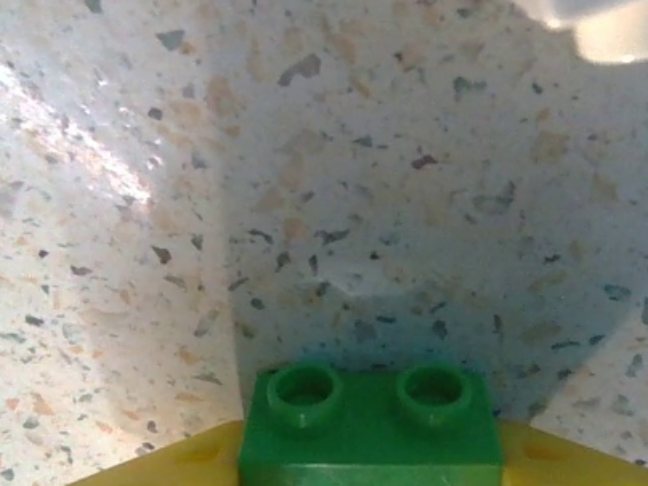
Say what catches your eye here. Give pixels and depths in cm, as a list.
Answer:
- green lego [374, 470]: 7.4 cm

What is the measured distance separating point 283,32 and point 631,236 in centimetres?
4.8

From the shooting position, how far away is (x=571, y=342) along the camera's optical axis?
0.08m

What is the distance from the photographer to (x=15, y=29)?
6.7 centimetres

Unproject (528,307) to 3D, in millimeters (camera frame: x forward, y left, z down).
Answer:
(81, -27, 8)

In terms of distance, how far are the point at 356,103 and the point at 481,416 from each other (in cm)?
4.2

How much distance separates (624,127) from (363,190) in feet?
0.10

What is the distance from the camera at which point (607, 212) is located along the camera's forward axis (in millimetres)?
73

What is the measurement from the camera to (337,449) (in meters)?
0.07

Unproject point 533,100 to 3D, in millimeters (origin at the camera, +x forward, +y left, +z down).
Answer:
(67, -23, -16)

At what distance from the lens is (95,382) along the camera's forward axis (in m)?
0.09

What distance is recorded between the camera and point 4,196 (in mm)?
77

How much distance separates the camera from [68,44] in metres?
0.07

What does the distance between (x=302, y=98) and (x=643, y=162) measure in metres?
0.04

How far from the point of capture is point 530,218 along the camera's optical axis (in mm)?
74
